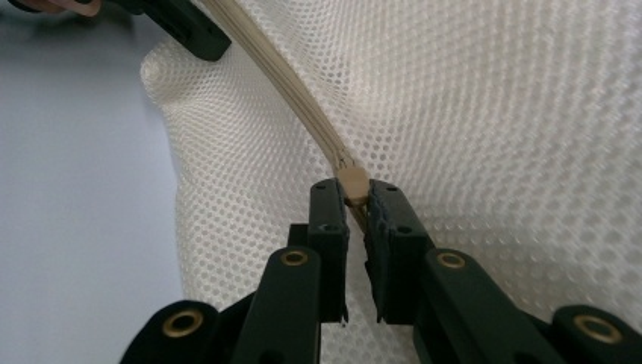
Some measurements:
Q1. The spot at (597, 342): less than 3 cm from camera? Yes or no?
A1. No

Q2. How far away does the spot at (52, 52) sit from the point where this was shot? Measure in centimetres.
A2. 22.2 cm

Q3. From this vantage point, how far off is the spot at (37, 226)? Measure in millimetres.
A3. 162 mm

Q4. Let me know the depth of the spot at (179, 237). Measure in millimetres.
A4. 151 mm

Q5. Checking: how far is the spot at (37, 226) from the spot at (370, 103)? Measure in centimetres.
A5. 17.3 cm

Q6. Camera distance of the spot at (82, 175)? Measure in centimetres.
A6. 17.5 cm

